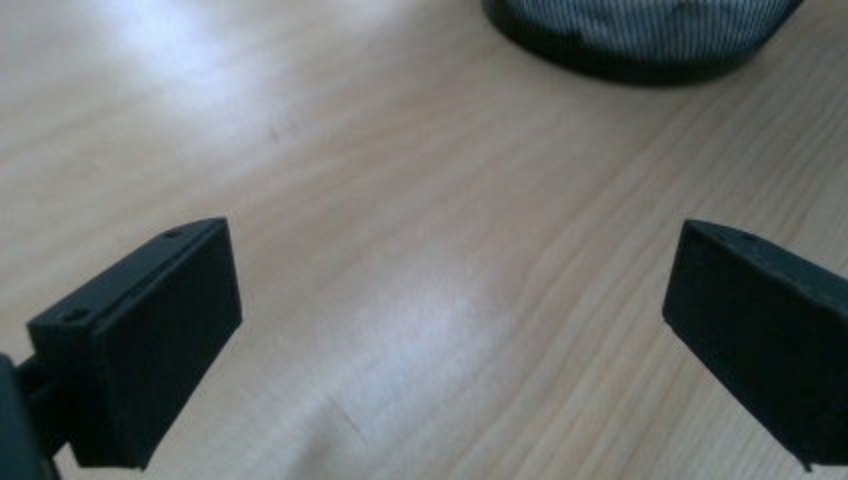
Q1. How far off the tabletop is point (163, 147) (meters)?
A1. Its height is 0.000 m.

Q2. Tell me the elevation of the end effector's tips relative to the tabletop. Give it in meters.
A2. The drop is 0.060 m.

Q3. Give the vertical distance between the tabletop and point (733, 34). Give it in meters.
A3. Its height is 0.031 m.

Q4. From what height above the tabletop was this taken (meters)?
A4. It's 0.153 m up.

